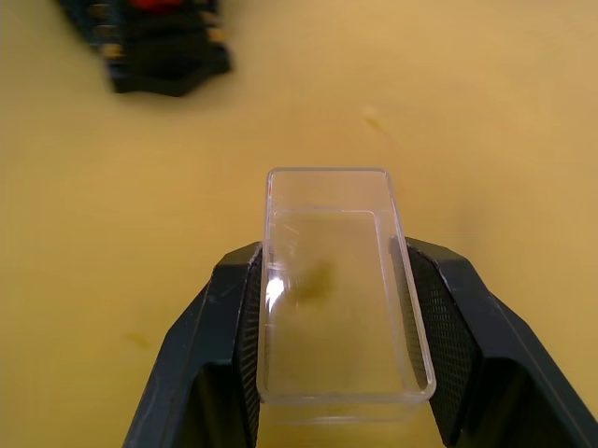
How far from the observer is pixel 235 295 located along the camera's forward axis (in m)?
0.068

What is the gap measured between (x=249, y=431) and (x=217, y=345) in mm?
19

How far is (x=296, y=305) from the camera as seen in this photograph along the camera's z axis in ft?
0.287

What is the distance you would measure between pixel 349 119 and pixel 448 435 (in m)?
0.123

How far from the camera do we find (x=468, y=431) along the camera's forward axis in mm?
63

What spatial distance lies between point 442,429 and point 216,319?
49 mm

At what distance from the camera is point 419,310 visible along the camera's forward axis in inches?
2.97

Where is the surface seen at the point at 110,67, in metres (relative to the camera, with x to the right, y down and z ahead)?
(-0.077, -0.063, 0.146)

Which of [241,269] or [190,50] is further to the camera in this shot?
[190,50]

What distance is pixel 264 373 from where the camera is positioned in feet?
0.230

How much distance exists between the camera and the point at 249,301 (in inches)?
2.76

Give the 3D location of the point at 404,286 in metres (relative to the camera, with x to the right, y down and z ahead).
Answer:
(0.024, 0.014, 0.081)

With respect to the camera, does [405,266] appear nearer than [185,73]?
Yes

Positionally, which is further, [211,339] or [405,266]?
[405,266]

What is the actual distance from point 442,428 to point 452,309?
0.025 metres

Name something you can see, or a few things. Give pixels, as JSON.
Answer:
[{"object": "clear cover", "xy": [335, 290]}]

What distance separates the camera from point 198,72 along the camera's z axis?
0.153 meters

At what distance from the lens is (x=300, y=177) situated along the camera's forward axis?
104 mm
